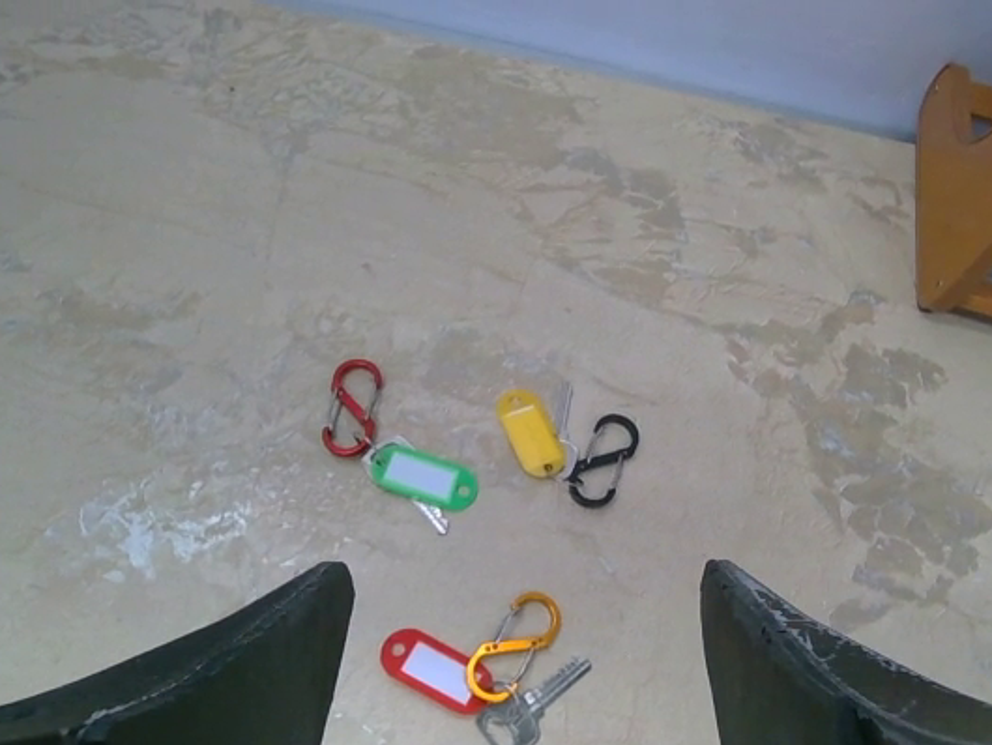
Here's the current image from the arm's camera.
**To back the gripper away from the red clip located at (341,401) along the image's horizontal axis, should it move left or right?**
Right

**Does the green key located at (408,472) have to be shifted right or left in the frame to come in line with the gripper?**
Right

**Relative to the yellow key located at (528,425), is the red clip located at (341,401) on the left or the right in the image?**
Left

**State whether the black clip located at (616,457) appears to the right or left of the fingertips in the image.**
Right

**Assess: does a 0.2 m forward motion of the gripper leave the fingertips short of the green key located at (408,472)? Answer yes or no.**
No

**Determine whether a 0.26 m forward translation of the gripper leaves the fingertips short of the point level with the red clip located at (341,401). Answer yes or no.**
No

**gripper goes 0.24 m forward, fingertips short of the yellow key located at (528,425)? Answer yes or no.**
No

